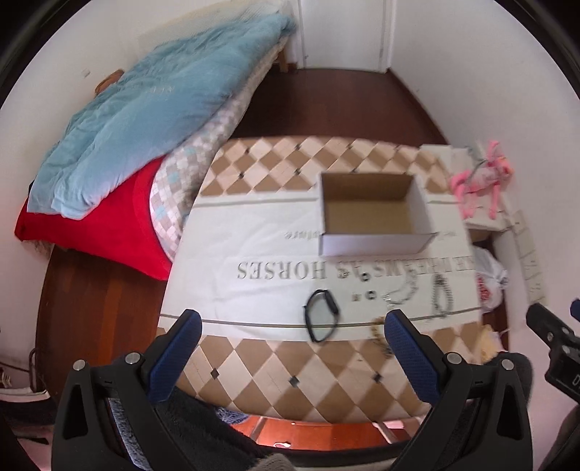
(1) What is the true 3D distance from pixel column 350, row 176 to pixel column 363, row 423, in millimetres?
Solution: I'd say 399 millimetres.
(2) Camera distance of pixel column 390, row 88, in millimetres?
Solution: About 1515 millimetres from the camera.
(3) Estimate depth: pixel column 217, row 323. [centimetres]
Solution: Roughly 32.7 centimetres.
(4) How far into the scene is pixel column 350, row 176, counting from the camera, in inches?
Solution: Its depth is about 14.0 inches.
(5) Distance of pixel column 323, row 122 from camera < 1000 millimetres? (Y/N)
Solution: N
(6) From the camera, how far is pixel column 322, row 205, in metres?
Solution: 0.321 metres or so.
